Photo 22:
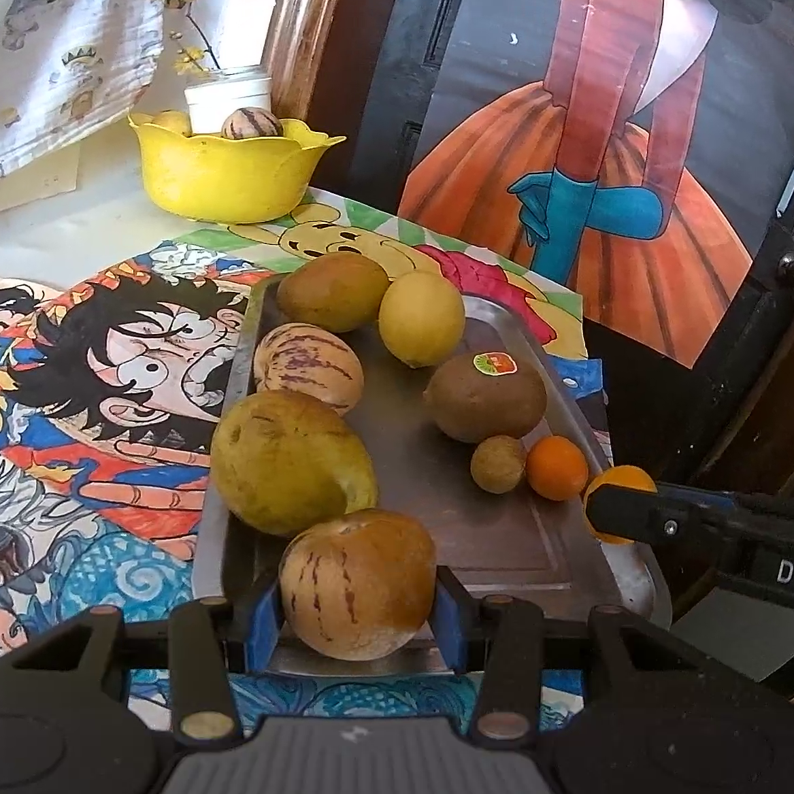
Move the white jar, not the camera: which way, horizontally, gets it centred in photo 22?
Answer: Right
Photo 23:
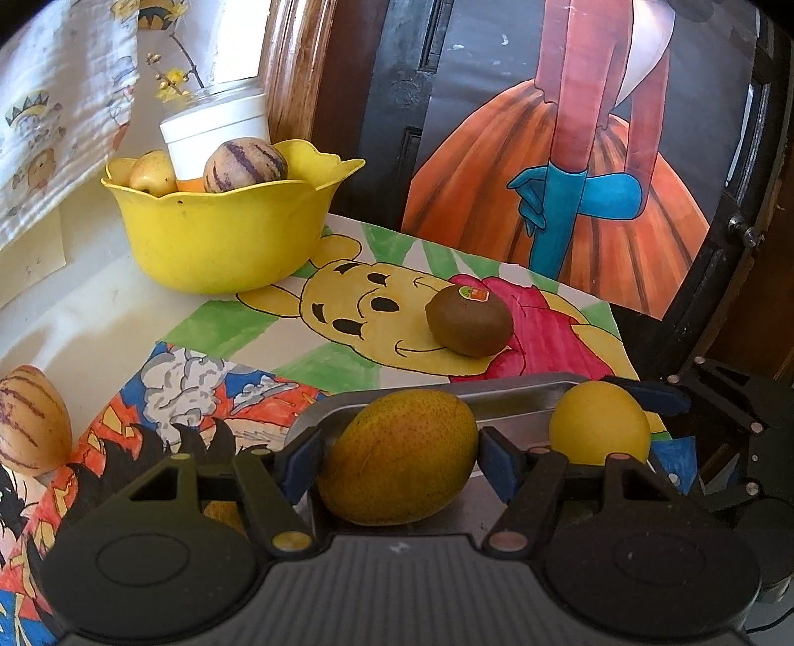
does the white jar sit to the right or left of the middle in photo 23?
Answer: Left
